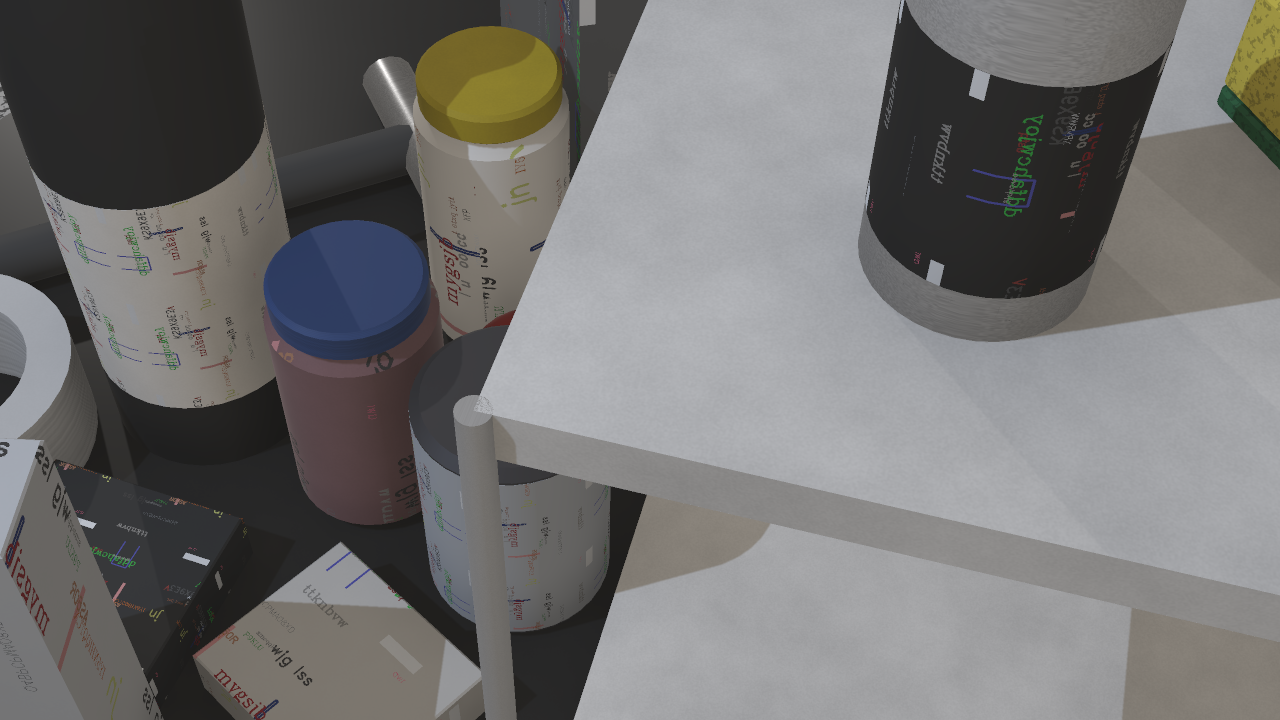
* **which farther the surface at <456, 653> or the surface at <1151, 279>:** The surface at <456, 653>
* **proximity winner the jar at <352, 362> vs the surface at <970, 129>:** The surface at <970, 129>
* **the box at <339, 654> camera distance:** 61.9 centimeters
* **nearer item, the surface at <766, 244> vs the surface at <276, 129>:** The surface at <766, 244>
* **direct distance the box at <339, 654>–the surface at <367, 60>:** 37.9 centimeters
* **the surface at <367, 60> depth value:** 88.0 centimeters
* **distance from camera to the surface at <27, 592>:** 48.1 centimeters
